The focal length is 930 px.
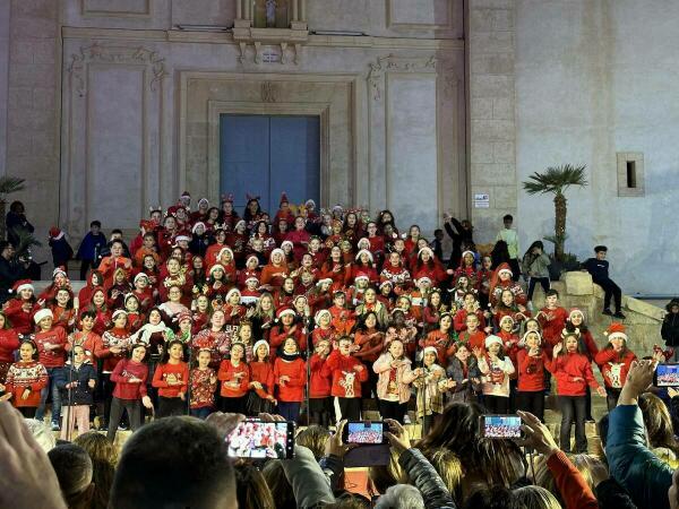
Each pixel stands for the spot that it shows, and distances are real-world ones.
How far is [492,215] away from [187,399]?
36.4 feet

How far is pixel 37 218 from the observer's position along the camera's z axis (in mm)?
20078

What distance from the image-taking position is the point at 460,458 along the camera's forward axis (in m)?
4.44

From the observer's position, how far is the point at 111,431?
11.7 m

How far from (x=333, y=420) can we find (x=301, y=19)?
37.7 ft

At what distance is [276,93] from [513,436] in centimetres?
1783

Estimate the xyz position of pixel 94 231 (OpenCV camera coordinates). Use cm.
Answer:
(-501, -47, 1897)

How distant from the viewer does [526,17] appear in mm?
21953

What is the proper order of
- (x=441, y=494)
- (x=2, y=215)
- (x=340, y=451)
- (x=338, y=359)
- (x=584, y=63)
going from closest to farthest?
(x=441, y=494)
(x=340, y=451)
(x=338, y=359)
(x=2, y=215)
(x=584, y=63)

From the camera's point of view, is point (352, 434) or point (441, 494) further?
point (352, 434)

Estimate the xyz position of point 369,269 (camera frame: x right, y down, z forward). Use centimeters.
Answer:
(52, 26, 1594)

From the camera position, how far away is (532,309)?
1656 centimetres

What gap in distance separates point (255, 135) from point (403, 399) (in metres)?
11.3

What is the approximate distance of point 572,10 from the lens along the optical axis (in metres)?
22.1

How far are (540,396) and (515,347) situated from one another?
33.3 inches

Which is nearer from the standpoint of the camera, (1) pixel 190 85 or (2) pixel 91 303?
(2) pixel 91 303

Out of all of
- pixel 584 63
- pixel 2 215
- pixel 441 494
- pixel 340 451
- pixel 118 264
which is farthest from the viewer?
pixel 584 63

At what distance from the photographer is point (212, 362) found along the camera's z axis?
40.5 ft

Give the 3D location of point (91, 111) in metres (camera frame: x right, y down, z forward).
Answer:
(-5.58, -3.22, 20.83)

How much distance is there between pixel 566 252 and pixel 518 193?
1.74m

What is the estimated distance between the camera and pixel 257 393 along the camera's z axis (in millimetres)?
12195

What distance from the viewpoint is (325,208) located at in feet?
69.4

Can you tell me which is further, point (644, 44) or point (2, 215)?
point (644, 44)
